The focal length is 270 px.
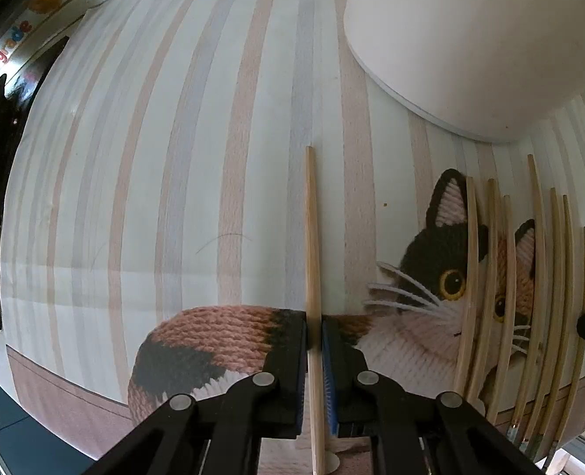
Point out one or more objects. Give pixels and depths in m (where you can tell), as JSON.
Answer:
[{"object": "white round plate", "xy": [485, 38]}, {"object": "single wooden chopstick", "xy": [312, 239], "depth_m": 0.128}, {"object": "striped cat-print mat", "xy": [156, 178], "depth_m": 0.141}]

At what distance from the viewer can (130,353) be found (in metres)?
0.130

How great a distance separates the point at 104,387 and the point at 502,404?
269 mm

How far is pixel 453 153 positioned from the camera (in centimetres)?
13.0

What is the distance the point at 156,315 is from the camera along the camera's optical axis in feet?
0.430

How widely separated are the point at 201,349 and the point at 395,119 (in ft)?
0.543

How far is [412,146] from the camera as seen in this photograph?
0.433 ft

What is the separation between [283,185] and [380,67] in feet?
0.286

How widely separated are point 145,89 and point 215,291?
153 millimetres

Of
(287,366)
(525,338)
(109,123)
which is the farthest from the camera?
(109,123)

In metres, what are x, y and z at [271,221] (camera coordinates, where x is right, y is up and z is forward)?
(-0.011, 0.008, 0.132)

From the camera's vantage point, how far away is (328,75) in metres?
0.141

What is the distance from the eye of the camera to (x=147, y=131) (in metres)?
0.146

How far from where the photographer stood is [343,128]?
136 mm

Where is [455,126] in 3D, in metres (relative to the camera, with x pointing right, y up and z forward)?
(0.091, 0.065, 0.122)

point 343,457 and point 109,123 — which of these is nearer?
point 343,457

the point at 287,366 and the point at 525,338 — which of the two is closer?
the point at 287,366

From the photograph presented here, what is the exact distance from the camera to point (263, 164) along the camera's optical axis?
0.447 ft
